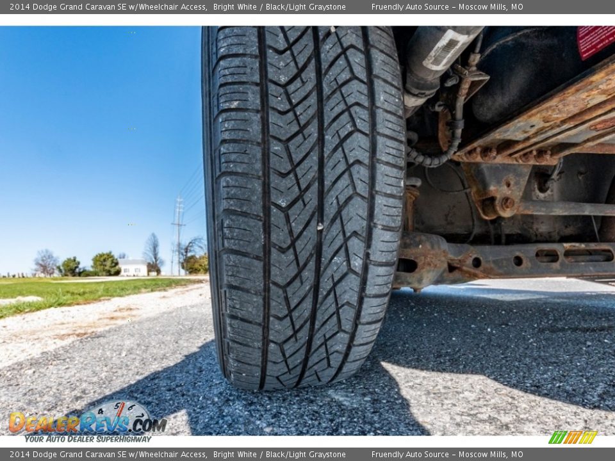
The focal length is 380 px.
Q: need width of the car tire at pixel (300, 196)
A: approx. 23.3 centimeters
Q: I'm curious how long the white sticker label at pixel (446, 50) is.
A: approx. 5.8 centimeters
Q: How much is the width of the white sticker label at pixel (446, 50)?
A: approx. 3.0 centimeters
